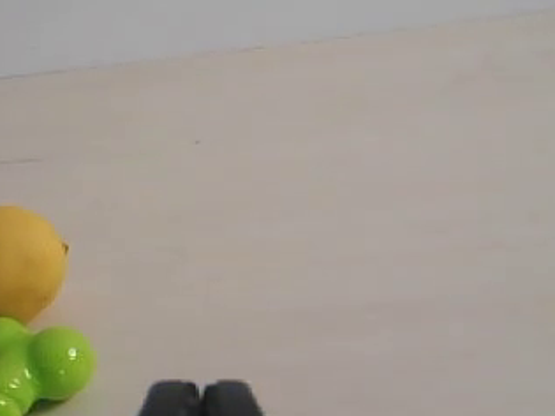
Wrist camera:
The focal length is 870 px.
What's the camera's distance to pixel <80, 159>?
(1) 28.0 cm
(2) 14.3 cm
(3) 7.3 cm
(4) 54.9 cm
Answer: 4
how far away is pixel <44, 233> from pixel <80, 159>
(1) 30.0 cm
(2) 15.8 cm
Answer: 2
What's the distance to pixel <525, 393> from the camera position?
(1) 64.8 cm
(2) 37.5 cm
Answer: 2
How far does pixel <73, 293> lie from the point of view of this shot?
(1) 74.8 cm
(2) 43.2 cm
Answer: 2
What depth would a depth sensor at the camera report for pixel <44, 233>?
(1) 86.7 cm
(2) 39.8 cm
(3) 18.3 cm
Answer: 2
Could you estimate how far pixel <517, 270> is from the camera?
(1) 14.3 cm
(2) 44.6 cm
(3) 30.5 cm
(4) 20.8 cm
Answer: 2
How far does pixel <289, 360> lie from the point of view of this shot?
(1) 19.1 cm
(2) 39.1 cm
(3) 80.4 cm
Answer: 2
